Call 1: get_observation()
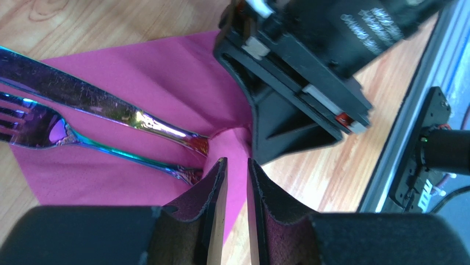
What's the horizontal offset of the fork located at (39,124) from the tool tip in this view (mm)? left: 119 mm
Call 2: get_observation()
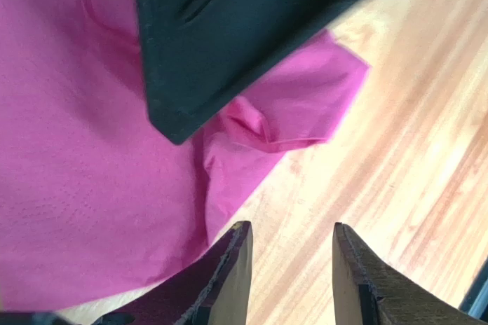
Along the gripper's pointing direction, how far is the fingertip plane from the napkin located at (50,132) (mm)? 33 mm
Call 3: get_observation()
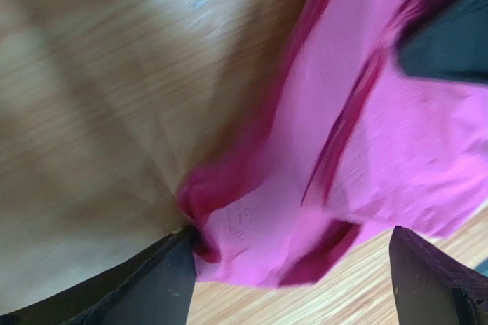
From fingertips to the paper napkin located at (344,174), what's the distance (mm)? 29 mm
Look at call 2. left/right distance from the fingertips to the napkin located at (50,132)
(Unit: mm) left: 85 mm
